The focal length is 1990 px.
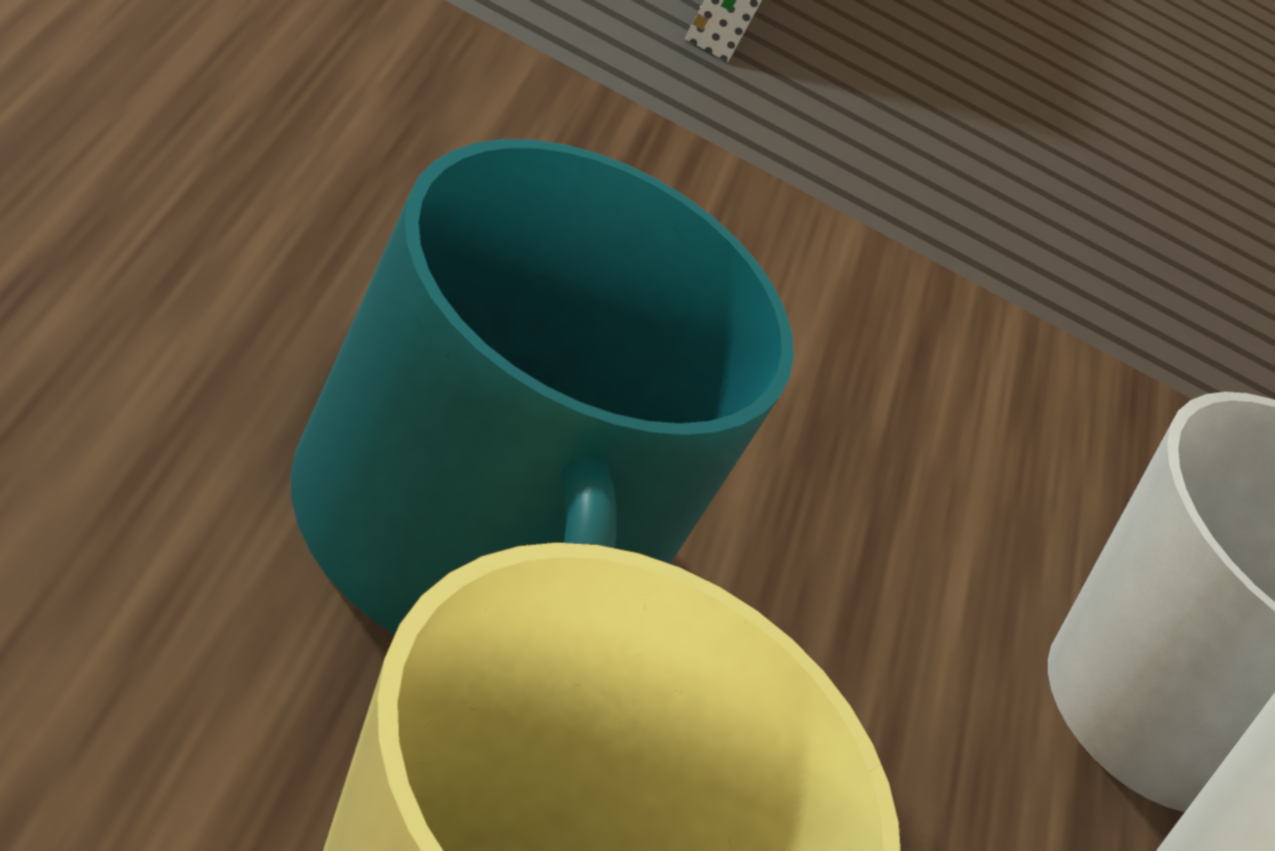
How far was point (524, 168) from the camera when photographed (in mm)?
450

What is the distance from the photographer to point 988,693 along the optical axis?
1.660ft

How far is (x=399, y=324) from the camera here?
0.405 m

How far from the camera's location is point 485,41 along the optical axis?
62.2 cm

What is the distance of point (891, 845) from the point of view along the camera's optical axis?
310mm

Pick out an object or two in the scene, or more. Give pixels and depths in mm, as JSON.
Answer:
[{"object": "mug", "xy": [571, 314], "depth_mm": 482}]

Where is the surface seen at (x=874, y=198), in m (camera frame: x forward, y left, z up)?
(2.287, -0.272, 0.260)

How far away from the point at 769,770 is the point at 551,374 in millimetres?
179

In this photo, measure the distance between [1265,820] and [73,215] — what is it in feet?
1.009

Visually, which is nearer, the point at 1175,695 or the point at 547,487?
the point at 547,487

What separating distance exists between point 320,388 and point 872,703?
0.154 metres

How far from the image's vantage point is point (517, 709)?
34.5 cm

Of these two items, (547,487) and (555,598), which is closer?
(555,598)

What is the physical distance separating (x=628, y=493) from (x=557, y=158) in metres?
0.088

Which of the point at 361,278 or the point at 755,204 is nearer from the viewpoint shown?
the point at 361,278

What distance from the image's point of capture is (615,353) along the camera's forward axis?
484 mm

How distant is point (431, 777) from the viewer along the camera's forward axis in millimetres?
348

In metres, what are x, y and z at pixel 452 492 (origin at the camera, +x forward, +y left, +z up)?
(0.410, 0.038, -0.014)
